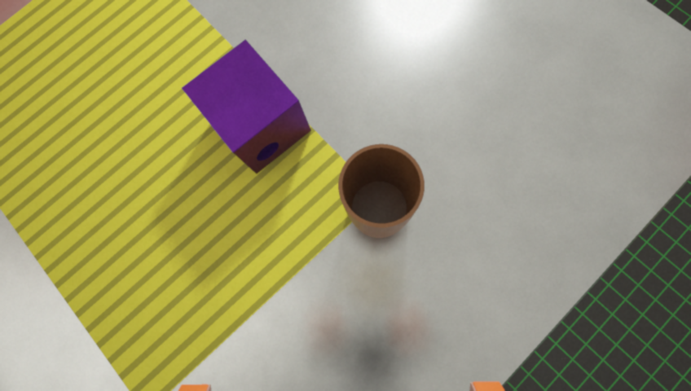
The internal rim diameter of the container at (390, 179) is 48mm.
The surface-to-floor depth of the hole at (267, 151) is 6mm.
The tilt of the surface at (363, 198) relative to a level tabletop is 0 degrees.
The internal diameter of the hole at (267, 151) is 21mm.
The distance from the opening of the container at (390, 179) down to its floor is 78mm.
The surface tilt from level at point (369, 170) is 88 degrees.
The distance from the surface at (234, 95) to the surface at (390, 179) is 133mm.
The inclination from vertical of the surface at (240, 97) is 90 degrees.
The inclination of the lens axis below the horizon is 77 degrees.
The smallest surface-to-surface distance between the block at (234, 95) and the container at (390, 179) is 63mm.
